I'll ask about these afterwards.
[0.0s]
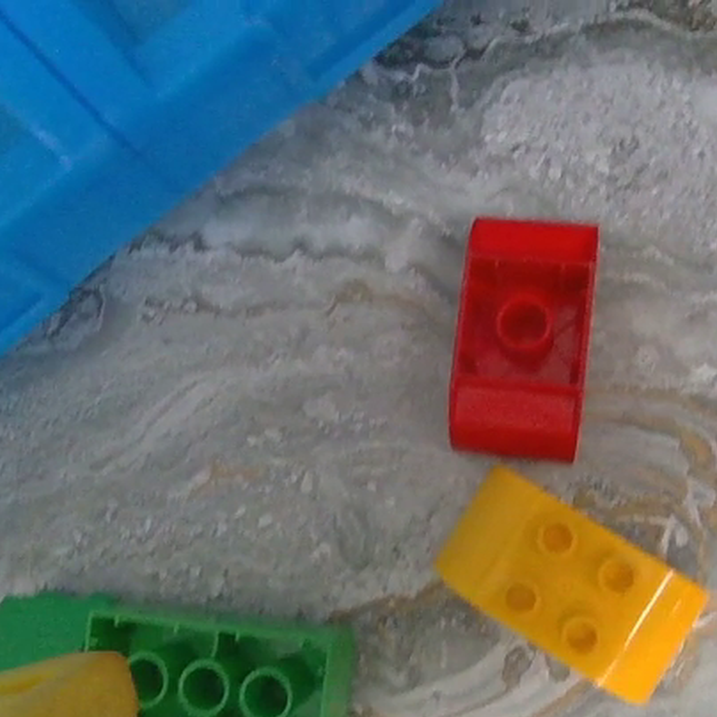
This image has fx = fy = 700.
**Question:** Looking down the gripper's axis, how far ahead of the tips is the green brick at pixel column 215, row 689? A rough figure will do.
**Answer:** Roughly 58 mm.

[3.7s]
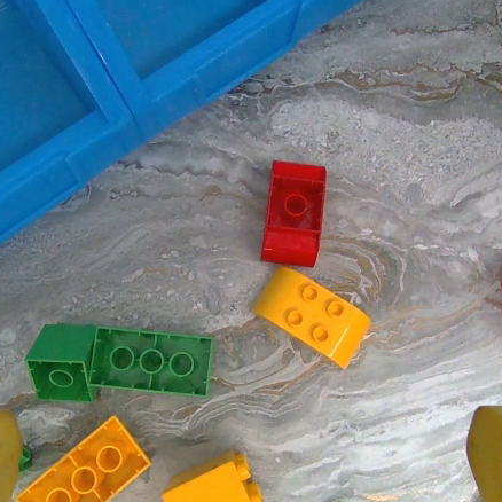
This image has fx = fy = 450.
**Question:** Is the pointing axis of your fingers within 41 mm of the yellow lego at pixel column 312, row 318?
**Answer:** No.

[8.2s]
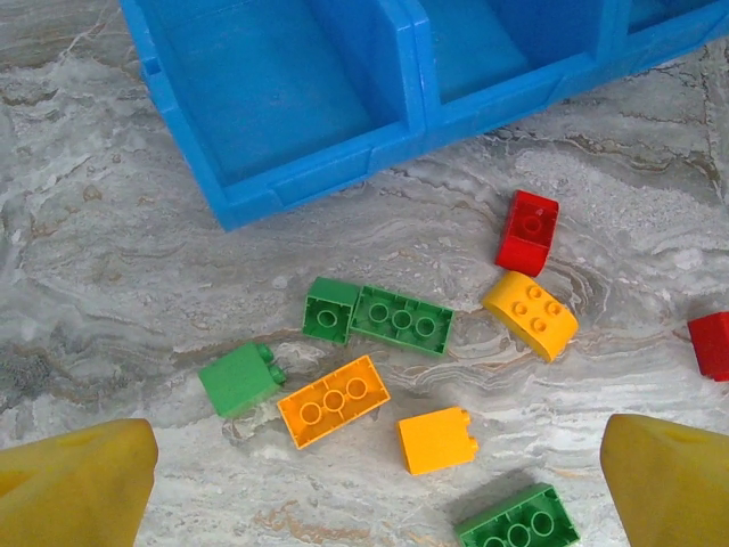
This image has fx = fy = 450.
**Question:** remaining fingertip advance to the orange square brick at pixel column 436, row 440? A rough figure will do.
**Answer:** Roughly 126 mm.

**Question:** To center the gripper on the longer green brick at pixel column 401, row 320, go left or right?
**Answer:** Right.

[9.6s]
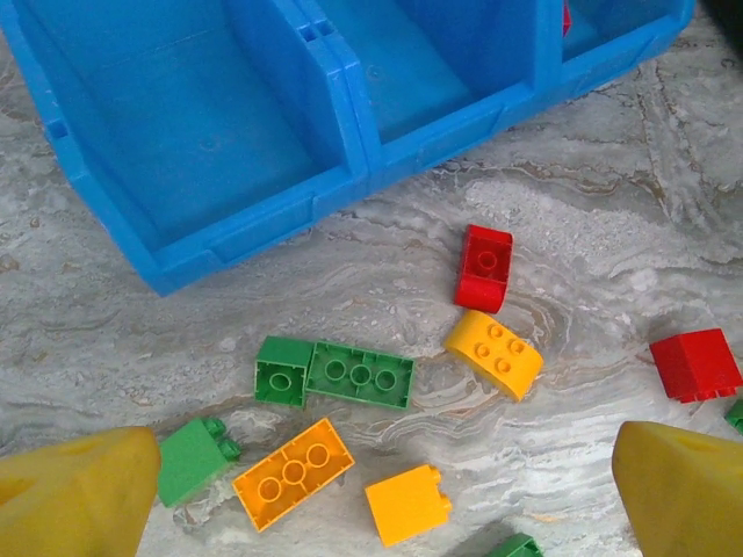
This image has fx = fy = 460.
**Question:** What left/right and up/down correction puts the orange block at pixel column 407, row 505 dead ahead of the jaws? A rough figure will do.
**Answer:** 14 mm to the right / 148 mm down.

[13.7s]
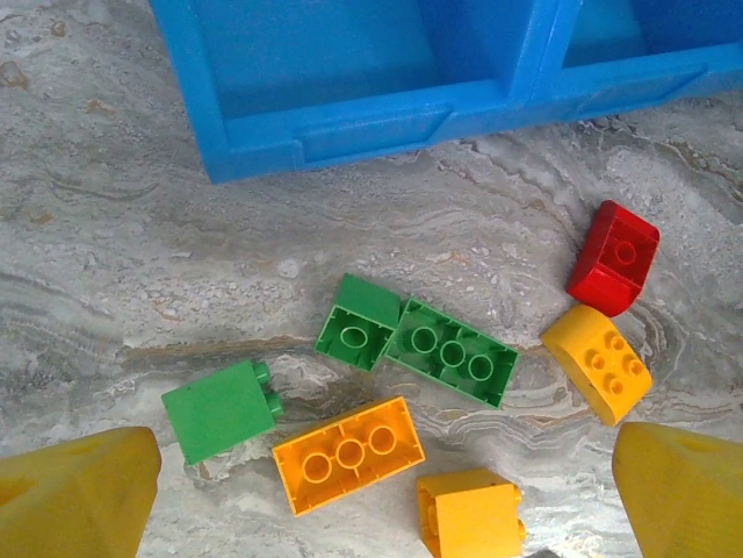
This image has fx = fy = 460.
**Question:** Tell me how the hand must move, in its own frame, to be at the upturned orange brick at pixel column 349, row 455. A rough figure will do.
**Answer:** 15 mm to the left / 93 mm down / 87 mm forward.

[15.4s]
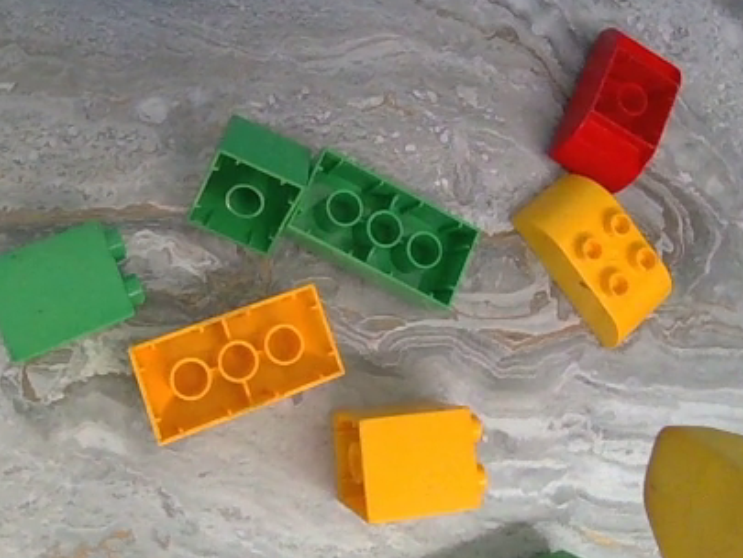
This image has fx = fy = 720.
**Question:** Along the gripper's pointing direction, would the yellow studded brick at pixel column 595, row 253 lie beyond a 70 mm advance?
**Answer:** Yes.

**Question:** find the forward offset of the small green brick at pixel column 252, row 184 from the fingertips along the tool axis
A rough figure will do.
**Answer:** Roughly 151 mm.

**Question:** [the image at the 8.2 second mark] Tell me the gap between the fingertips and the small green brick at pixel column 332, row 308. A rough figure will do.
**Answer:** Roughly 205 mm.

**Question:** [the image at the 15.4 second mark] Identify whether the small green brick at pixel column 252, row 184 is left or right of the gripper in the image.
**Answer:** Left.

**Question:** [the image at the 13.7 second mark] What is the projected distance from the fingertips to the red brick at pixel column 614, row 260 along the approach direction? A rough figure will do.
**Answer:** Roughly 165 mm.

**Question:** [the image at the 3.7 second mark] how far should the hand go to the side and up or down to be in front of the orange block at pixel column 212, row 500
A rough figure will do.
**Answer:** 13 mm to the left / 123 mm down.

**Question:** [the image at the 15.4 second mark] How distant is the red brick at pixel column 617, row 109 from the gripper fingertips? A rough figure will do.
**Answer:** Roughly 241 mm.

